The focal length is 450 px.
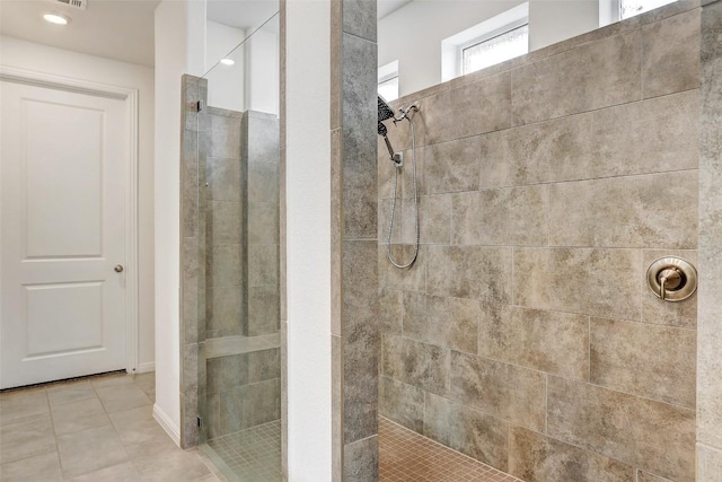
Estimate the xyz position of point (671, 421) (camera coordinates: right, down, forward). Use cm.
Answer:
(112, 65, 163)

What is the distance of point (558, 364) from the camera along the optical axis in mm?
1963

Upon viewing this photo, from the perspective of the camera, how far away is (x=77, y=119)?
3521 millimetres

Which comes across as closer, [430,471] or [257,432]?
[257,432]

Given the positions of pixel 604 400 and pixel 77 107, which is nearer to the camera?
pixel 604 400

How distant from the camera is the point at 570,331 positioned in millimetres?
1928

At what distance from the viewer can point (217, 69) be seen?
220cm

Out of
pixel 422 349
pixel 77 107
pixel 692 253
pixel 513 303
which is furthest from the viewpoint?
pixel 77 107

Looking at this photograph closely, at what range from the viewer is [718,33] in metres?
0.63

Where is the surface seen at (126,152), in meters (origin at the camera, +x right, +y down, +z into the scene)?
(-1.92, -0.72, 3.71)

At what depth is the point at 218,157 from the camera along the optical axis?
2.17 meters

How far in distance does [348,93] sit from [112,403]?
280cm

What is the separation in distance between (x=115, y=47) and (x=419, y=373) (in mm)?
3190

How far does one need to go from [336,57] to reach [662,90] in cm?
124

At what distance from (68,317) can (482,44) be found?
11.7 feet

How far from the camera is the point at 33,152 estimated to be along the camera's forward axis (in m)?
3.35

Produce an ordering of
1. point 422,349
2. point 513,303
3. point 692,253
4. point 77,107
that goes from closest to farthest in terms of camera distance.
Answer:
1. point 692,253
2. point 513,303
3. point 422,349
4. point 77,107

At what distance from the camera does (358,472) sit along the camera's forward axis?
4.17ft

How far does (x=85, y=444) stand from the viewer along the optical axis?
241 cm

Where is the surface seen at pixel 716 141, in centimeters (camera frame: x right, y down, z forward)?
(50, -14, 64)

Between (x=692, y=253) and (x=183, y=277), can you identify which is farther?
(x=183, y=277)

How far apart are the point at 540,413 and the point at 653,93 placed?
1.40 m

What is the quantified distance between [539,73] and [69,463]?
2.90m
